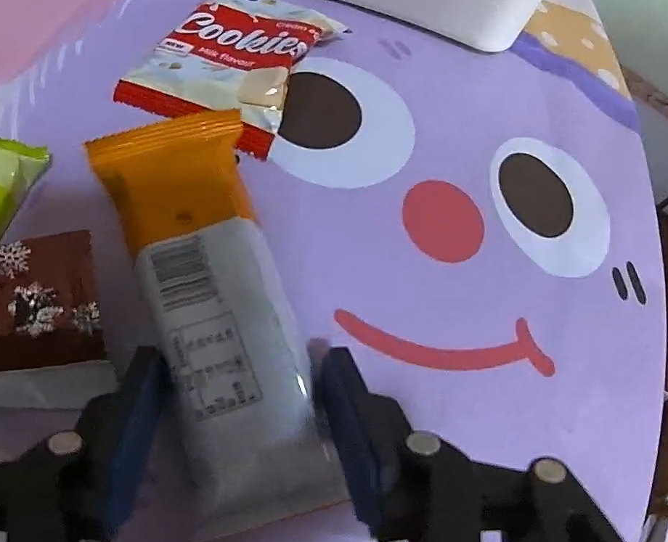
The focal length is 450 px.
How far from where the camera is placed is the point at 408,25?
7.91 inches

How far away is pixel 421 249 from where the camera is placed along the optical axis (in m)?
0.152

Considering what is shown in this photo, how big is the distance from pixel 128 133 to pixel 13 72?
3.74 inches

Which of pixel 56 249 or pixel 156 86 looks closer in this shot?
pixel 56 249

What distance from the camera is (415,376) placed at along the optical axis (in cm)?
13.5

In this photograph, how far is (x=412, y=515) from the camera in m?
0.071

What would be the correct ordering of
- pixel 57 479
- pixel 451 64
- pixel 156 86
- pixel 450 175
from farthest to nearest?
pixel 451 64, pixel 450 175, pixel 156 86, pixel 57 479

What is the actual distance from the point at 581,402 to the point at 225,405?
0.421ft

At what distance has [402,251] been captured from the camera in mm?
150

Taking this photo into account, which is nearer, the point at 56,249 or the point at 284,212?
the point at 56,249

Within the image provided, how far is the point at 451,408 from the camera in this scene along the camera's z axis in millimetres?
134

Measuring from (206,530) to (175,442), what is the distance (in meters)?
0.027

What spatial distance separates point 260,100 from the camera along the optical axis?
145mm

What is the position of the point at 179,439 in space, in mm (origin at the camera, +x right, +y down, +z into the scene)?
(-42, 49, 114)

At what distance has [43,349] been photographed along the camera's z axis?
0.330ft

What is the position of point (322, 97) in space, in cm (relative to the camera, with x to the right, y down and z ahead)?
(-0.3, -6.9, 17.0)

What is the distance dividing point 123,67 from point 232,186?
0.089 metres
